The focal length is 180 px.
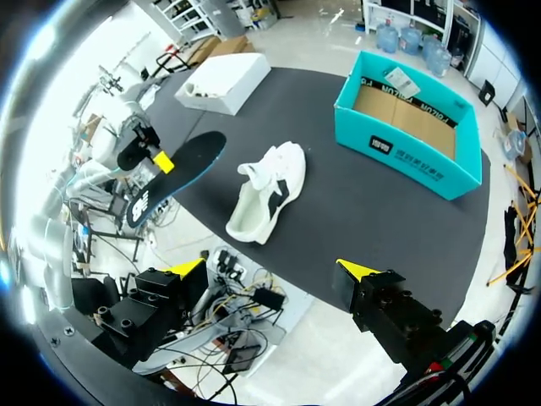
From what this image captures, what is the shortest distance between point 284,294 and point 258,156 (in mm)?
898

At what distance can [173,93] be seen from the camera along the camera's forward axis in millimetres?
884

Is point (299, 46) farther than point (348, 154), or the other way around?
point (299, 46)

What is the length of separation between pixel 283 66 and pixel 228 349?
2.795m

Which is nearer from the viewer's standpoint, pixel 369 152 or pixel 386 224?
pixel 386 224

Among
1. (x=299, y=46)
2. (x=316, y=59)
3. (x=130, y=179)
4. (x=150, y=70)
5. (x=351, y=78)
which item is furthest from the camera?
(x=150, y=70)

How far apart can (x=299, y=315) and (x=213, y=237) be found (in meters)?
0.902

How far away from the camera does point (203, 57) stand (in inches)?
71.51

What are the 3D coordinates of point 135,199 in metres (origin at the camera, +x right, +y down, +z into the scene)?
(-0.274, -0.001, 0.285)

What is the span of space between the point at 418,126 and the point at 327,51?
6.610ft

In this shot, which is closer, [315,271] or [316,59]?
[315,271]

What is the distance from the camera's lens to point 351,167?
0.447 metres

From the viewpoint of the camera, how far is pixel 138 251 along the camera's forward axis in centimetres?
171.9

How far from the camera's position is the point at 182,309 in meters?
0.072

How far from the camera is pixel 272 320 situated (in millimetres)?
980

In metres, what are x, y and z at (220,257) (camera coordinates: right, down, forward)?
(-0.362, 0.406, 1.177)

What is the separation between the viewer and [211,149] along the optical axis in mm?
318

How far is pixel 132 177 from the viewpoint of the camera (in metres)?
1.908

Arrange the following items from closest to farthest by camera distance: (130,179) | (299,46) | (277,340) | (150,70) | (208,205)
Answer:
(208,205)
(277,340)
(299,46)
(130,179)
(150,70)

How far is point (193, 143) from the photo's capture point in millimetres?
334

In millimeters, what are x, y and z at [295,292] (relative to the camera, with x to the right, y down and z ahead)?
(150, 588, 1026)

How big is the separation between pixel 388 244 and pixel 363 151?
0.255 m

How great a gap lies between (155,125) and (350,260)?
1.173m
